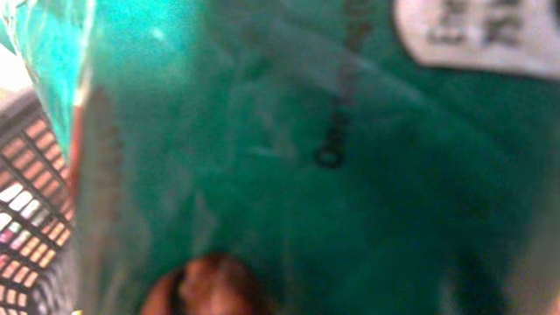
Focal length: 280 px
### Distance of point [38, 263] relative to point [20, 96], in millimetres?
243

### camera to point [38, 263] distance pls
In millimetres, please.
410

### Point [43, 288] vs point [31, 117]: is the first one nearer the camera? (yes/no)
No

